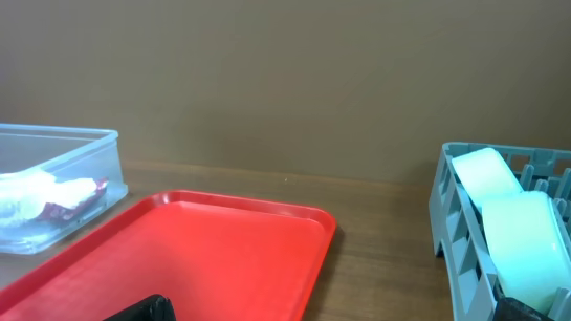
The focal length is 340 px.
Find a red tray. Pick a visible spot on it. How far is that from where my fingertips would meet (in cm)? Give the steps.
Where the fingertips would meet: at (331, 312), depth ~ 9.5 cm
Red tray: at (222, 252), depth ~ 42.1 cm
Forward = object depth - fingertip depth = 42.1 - 9.5 = 32.6 cm
Right of the fingertips ~ -13.5 cm
Down from the fingertips ~ 4.5 cm
Total distance = sqrt(forward**2 + right**2 + down**2) = sqrt(32.6**2 + (-13.5)**2 + 4.5**2) = 35.6 cm
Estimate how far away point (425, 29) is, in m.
0.51
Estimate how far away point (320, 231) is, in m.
0.47
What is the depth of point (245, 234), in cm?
45.8
